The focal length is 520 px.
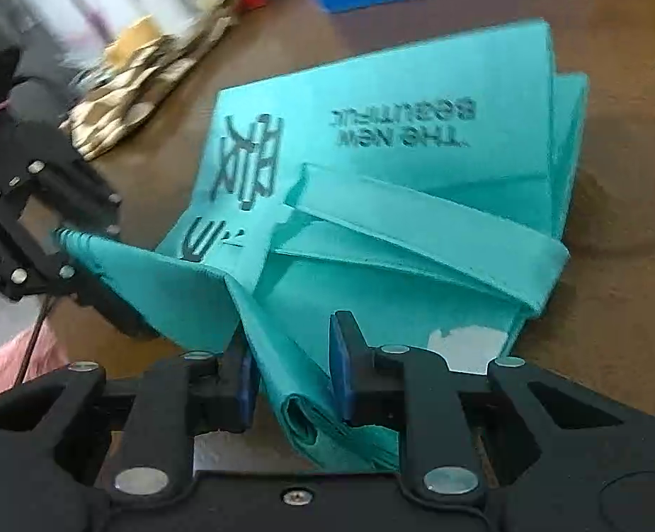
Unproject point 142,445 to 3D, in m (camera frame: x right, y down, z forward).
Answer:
(-0.024, 0.024, 0.064)

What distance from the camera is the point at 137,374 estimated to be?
262 mm

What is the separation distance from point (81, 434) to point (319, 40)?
459 mm

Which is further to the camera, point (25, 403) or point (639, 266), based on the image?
point (639, 266)

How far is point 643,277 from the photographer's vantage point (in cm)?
15.4

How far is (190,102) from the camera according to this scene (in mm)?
540

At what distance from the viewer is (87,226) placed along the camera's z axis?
269mm

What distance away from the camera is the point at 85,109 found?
668 millimetres

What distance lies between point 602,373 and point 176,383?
125mm

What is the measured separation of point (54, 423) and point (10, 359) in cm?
73.7

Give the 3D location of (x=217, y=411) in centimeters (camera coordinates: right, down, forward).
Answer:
(-2.0, 2.7, 9.2)

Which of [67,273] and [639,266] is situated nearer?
[639,266]

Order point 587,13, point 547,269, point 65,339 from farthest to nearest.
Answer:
point 65,339
point 587,13
point 547,269

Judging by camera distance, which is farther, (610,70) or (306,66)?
(306,66)

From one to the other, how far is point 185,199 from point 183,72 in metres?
0.32

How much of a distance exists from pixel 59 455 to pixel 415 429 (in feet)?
0.16

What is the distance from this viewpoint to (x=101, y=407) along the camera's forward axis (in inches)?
3.25

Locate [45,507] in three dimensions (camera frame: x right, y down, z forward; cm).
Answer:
(-3.1, 2.9, 4.9)

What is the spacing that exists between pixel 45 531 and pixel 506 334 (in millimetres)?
128

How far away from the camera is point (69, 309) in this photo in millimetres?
365

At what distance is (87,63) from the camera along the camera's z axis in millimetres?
2321

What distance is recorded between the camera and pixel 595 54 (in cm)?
23.7

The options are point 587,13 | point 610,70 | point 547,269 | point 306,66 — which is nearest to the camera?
point 547,269
